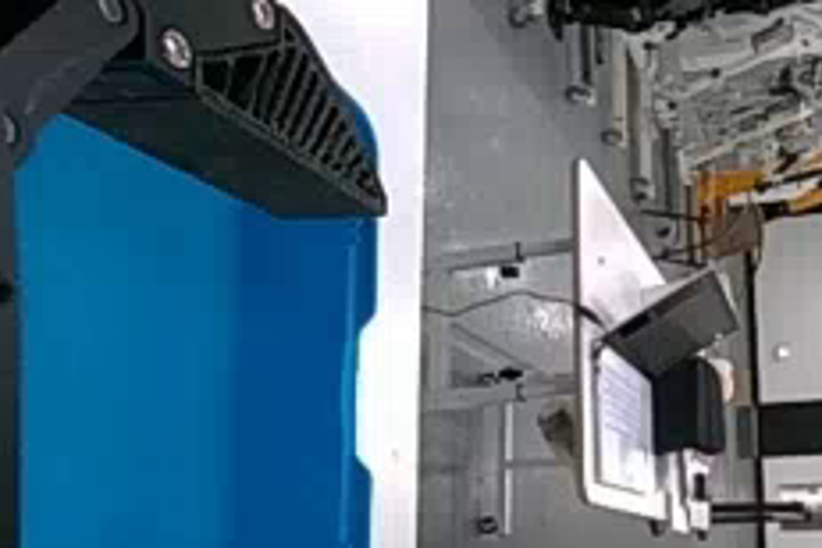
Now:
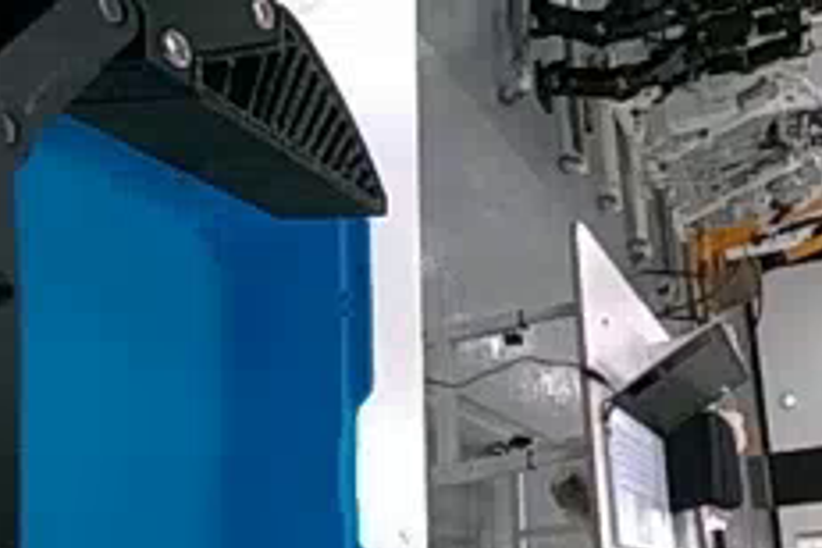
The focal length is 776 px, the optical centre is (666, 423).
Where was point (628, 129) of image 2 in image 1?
[639, 63]
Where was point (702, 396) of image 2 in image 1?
[693, 342]
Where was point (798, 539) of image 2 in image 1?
[781, 489]
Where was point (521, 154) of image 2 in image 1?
[528, 82]
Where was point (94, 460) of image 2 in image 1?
[118, 365]
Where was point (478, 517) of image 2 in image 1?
[466, 445]
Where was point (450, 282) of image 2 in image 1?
[450, 212]
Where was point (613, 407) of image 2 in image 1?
[604, 346]
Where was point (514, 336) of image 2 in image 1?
[510, 269]
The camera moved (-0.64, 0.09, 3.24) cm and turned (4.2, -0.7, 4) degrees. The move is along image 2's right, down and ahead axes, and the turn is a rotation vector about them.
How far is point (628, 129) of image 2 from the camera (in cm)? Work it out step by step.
In image 1: (639, 63)
Lens distortion: small
Corrected for the turn = (639, 63) rotated by (-4.2, 0.7, -4) degrees = (627, 132)
Parallax in y = 132 - 129 = 3 px, too small to triangulate
Depth ≈ 471.9 cm
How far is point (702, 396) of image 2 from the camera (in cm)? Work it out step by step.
In image 1: (693, 342)
Lens distortion: small
Corrected for the turn = (693, 342) rotated by (-4.2, 0.7, -4) degrees = (699, 397)
Parallax in x = 699 - 702 = -3 px, too small to triangulate
Depth ≈ 155.5 cm
